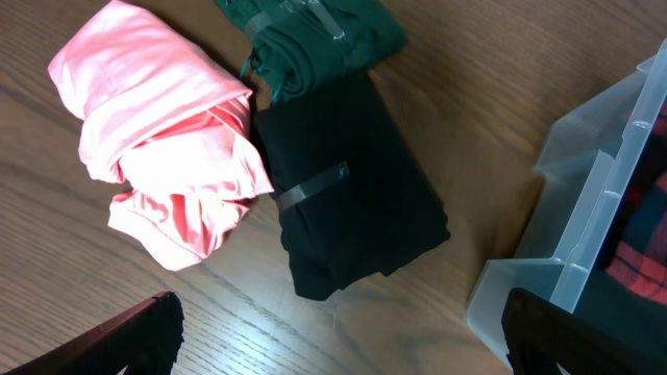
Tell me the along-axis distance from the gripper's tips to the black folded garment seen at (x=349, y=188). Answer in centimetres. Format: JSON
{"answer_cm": 18.3}

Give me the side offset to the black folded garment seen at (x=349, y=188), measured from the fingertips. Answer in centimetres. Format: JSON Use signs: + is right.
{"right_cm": 1.1}

